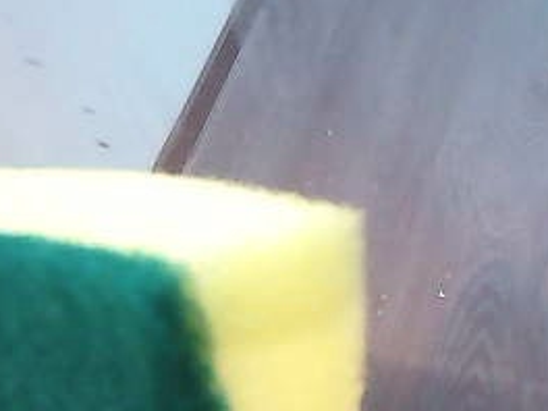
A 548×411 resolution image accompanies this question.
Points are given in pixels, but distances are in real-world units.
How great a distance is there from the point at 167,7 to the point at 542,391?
65.0 cm

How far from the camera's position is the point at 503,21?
4.392 ft

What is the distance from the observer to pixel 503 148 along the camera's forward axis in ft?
4.030

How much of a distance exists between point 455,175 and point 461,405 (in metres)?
0.313

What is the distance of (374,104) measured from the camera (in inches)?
51.67

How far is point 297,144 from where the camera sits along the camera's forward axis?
1305 millimetres

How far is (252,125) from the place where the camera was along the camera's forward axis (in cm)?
134.0

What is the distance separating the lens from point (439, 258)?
1164 millimetres

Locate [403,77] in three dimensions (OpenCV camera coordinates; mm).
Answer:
(182, -179, 1326)

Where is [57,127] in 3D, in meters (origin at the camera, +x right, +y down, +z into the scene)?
(-0.233, -0.083, 1.022)

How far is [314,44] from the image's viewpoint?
4.578 ft

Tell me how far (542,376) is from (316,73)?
549 mm

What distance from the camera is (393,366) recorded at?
3.617 feet

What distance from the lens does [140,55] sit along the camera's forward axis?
3.810 ft

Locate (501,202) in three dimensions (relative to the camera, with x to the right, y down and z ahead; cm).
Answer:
(28.7, -0.4, 118.6)

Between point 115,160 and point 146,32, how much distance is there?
16.3cm
